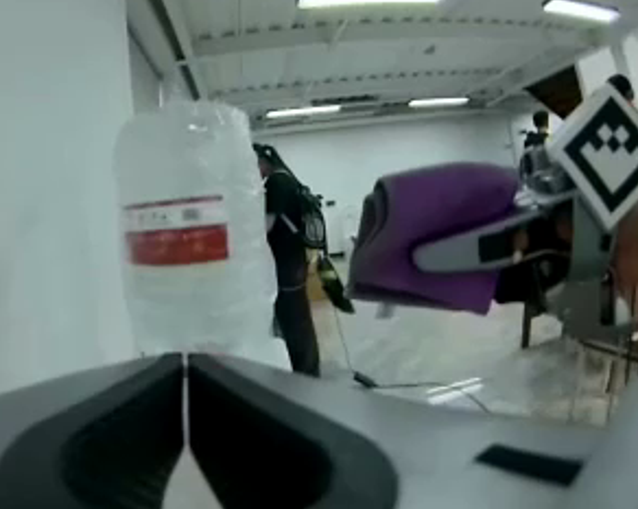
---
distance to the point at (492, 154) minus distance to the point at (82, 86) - 4.9 meters
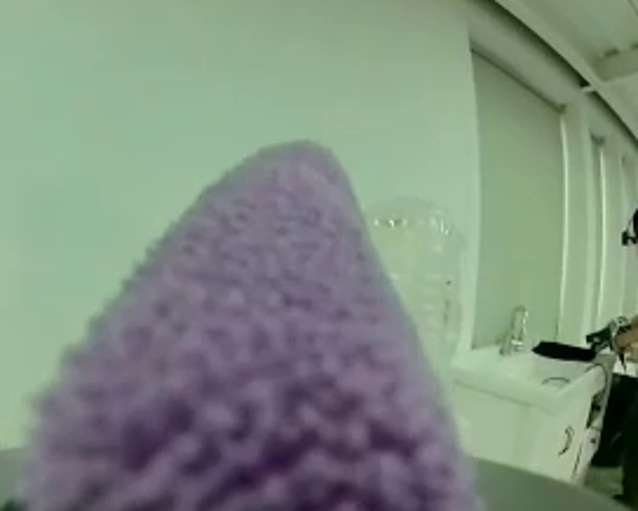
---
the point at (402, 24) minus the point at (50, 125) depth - 0.7 meters
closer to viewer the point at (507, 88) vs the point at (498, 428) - The point at (498, 428)
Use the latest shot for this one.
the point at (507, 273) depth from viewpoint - 2.0 meters
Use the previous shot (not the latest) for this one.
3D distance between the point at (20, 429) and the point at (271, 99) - 4.6 meters
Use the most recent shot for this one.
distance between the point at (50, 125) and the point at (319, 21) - 1.0 meters
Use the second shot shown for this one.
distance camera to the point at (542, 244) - 2.3 meters
